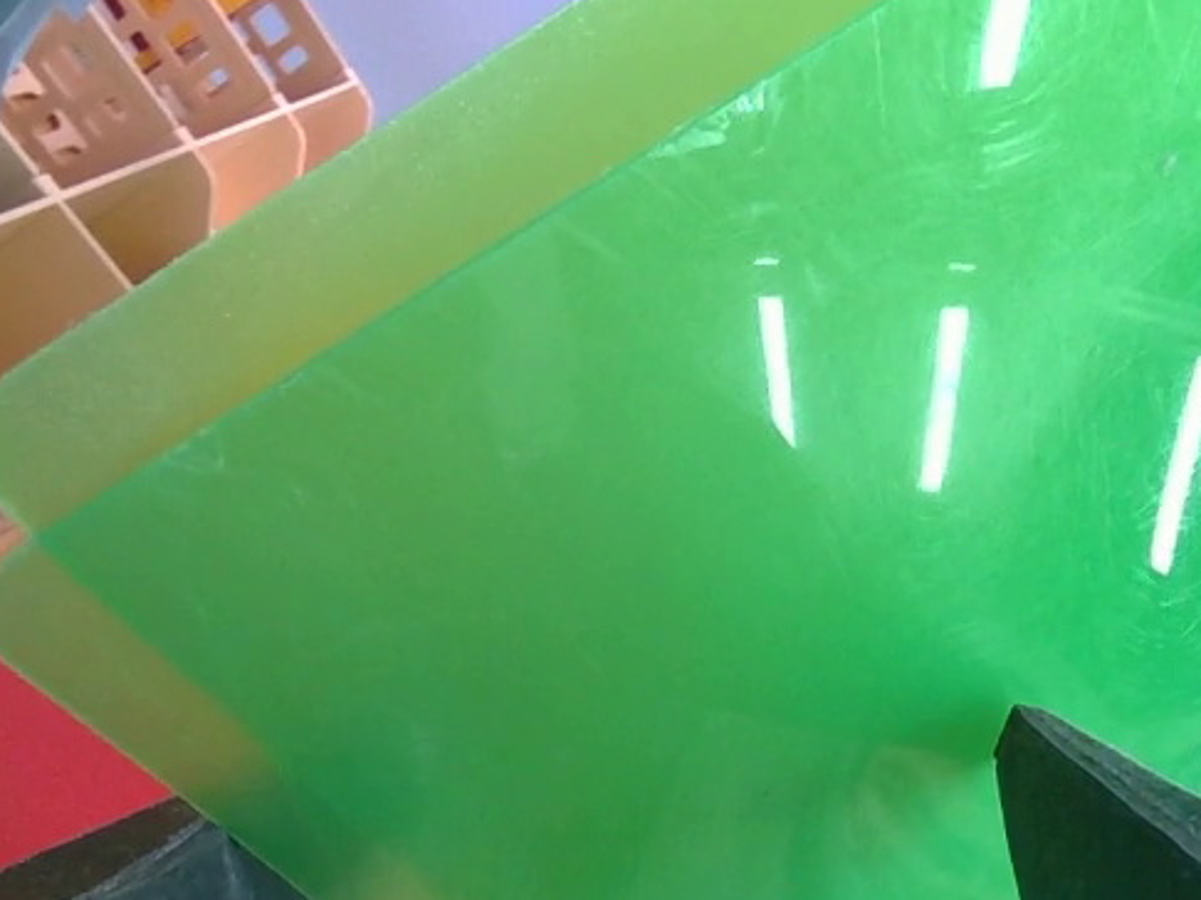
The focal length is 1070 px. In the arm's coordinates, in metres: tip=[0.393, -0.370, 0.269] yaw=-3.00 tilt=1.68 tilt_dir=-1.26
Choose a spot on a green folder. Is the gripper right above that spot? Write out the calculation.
Green folder: at (740, 419)
Going straight down, the gripper lands at: (694, 721)
Error right in the picture: about -0.040 m (measured parallel to the ground, though from here the point appears right of the landing spot)
Error up in the picture: about -0.007 m (measured parallel to the ground, though from here the point appears above the landing spot)
Picture right, in the arm's axes = (cos(yaw), sin(yaw)) = (cos(-3.00), sin(-3.00)) = (-0.990, -0.141)
Picture up, in the arm's axes = (-sin(yaw), cos(yaw)) = (0.141, -0.990)
Move = error right * picture right + error up * picture up = -0.040 * (-0.990, -0.141) + (-0.007) * (0.141, -0.990) = (0.039, 0.013) m
New position = tip + move = (0.393, -0.370) + (0.039, 0.013) = (0.432, -0.357) m
Distance to move = sqrt(0.039^2 + 0.013^2) = 0.041 m
Lined up (within 0.02 m)? 0.041 >= 0.02, so no
